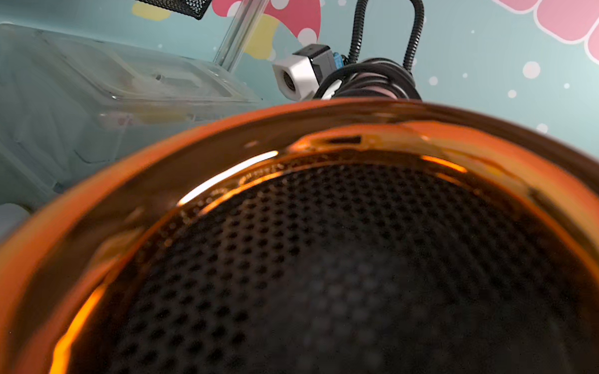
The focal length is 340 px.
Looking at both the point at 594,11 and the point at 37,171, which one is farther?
the point at 594,11

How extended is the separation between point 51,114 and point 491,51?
0.68 m

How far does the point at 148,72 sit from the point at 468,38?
1.869 ft

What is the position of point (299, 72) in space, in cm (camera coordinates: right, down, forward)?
(0.2, -9.1, 27.6)

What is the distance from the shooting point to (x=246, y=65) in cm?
79.7

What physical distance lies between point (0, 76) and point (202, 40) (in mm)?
364

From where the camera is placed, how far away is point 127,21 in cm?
57.6

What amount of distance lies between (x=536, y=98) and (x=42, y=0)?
79.2cm

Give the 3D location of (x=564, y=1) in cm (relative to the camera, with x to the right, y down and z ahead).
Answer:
(48.4, -31.5, 50.2)

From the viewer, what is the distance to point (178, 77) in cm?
58.0

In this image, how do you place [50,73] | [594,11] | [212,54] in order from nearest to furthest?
[50,73] → [594,11] → [212,54]

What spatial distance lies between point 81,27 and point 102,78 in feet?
0.50

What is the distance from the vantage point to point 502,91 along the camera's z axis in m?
0.58

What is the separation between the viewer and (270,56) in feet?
2.52

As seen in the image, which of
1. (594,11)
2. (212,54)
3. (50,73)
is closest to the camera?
(50,73)

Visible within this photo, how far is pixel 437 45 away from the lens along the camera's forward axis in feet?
2.01

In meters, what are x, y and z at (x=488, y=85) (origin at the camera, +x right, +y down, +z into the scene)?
(0.372, -0.185, 0.589)

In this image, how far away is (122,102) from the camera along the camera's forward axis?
0.43 meters

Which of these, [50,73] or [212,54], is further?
[212,54]

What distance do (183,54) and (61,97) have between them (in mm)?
351

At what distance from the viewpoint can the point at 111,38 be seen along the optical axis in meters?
0.57

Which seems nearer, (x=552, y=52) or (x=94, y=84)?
(x=94, y=84)

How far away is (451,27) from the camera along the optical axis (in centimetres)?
59.2
